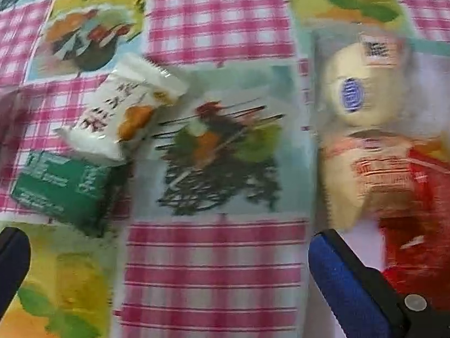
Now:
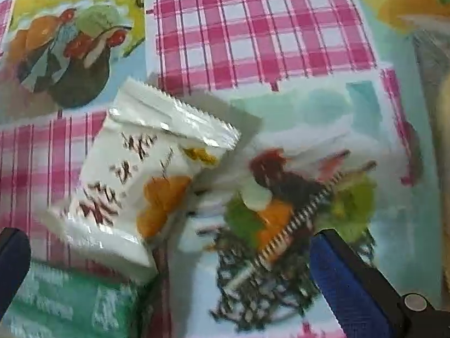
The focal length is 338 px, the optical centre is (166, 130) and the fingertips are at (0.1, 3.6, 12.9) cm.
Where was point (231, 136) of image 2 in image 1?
[184, 87]
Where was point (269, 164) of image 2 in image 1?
[209, 110]
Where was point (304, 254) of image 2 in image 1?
[224, 166]
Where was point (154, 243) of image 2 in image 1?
[126, 148]
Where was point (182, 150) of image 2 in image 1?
[152, 92]
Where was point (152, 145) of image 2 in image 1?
[134, 89]
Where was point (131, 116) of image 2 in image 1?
[124, 73]
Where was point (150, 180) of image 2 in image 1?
[130, 106]
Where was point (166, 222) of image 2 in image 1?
[136, 135]
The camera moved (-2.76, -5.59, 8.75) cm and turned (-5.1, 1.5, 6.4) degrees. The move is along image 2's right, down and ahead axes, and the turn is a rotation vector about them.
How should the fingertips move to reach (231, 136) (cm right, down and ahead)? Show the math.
Match in image 1: (184, 87)
Lens distortion: small
Without the rotation = (184, 87) rotated by (5.1, -1.5, -6.4) degrees = (169, 55)
Parallax in y = 55 - 136 = -81 px
Pixels from centre = 55 - 130 = -75 px
Depth = (focal length * move down - pixels from centre * move ahead) / parallax = (338 * (-5.59) - (-75) * 8.75) / (-81) = (-1889.42 - (-656.25)) / (-81) = -1233.17 / (-81) = 15.2 cm
Right of the camera = (x - centre x) * depth / focal length = (231 - 166) * 15.2 / 338 = 2.9 cm
Down from the camera = (y - centre y) * depth / focal length = (136 - 130) * 15.2 / 338 = 0.3 cm
From the fingertips = (right, down, depth) - fingertips = (2.9, 0.3, 15.2) - (0.1, 3.6, 12.9) = (2.8, -3.3, 2.3) cm
Between the fingers? no
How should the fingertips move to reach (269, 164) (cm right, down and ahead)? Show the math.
Match in image 1: (209, 110)
Lens distortion: small
Without the rotation = (209, 110) rotated by (5.1, -1.5, -6.4) degrees = (196, 76)
Parallax in y = 76 - 164 = -88 px
Pixels from centre = 76 - 130 = -54 px
Depth = (focal length * move down - pixels from centre * move ahead) / parallax = (338 * (-5.59) - (-54) * 8.75) / (-88) = (-1889.42 - (-472.5)) / (-88) = -1416.92 / (-88) = 16.1 cm
Right of the camera: about 5.1 cm
Down from the camera: about 1.6 cm
From the fingertips = (right, down, depth) - fingertips = (5.1, 1.6, 16.1) - (0.1, 3.6, 12.9) = (5.0, -2.0, 3.2) cm
Between the fingers? no
